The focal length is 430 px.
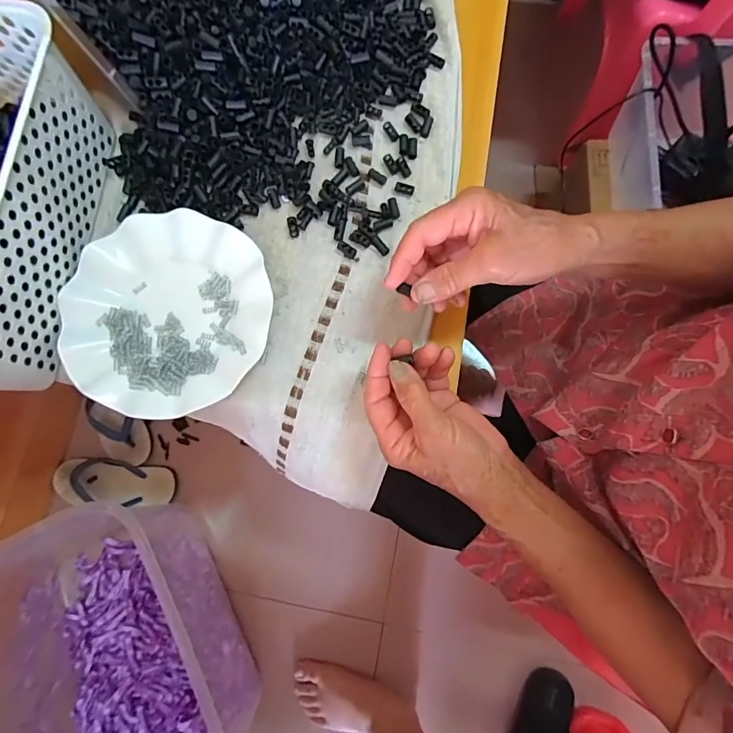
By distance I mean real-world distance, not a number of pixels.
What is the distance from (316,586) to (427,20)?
865 mm

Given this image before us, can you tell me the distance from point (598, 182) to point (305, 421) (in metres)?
0.664

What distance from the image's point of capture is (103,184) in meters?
0.418

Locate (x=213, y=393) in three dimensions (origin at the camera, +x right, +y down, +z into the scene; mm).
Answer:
(-130, 23, 368)

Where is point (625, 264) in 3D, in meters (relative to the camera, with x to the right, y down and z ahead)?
(0.196, -0.077, 0.328)

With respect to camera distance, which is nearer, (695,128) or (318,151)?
(318,151)

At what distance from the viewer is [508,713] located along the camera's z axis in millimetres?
765

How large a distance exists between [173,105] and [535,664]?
0.979 m

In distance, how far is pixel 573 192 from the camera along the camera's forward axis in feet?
2.696

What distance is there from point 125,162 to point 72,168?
0.050 m

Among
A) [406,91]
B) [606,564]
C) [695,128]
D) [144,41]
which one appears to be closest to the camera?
[606,564]

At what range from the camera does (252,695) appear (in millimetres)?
738

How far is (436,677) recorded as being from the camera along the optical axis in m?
0.772

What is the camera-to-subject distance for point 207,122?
40.0cm

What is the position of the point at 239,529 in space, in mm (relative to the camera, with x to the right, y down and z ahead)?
(-241, 310, 824)

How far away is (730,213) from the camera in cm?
32.7

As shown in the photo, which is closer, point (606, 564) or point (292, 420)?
point (606, 564)

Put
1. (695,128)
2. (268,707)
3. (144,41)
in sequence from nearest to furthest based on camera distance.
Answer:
(144,41) < (695,128) < (268,707)

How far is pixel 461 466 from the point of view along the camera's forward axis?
305 millimetres

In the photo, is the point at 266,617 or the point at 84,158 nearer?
the point at 84,158

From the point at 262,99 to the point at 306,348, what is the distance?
0.809ft

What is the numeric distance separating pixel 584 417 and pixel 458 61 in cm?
36.3

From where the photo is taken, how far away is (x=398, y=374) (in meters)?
0.327
